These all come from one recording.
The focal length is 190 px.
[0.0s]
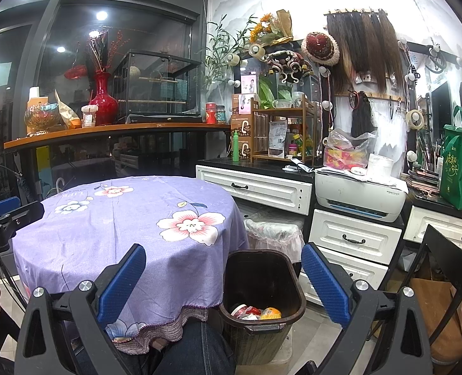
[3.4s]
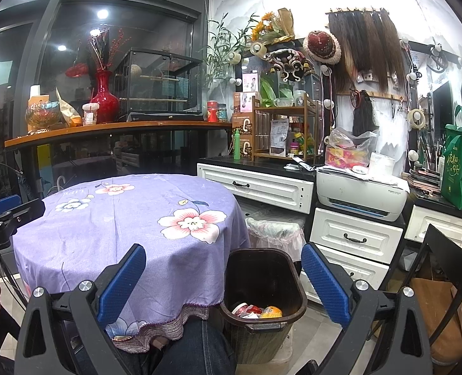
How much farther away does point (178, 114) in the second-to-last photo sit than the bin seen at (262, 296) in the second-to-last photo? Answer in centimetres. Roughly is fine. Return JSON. {"value_cm": 60}
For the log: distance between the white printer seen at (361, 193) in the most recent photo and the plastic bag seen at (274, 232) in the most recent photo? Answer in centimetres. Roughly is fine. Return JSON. {"value_cm": 46}
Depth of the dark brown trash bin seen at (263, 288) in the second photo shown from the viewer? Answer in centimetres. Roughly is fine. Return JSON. {"value_cm": 63}
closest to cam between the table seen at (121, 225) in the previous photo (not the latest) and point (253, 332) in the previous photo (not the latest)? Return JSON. {"value": "point (253, 332) in the previous photo (not the latest)"}
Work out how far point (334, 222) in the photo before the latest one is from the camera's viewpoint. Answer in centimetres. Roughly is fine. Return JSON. {"value_cm": 74}
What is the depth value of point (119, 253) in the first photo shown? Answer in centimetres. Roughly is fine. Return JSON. {"value_cm": 29}
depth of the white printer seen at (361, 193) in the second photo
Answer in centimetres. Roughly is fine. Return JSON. {"value_cm": 61}
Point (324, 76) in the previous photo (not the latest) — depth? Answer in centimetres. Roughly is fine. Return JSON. {"value_cm": 91}
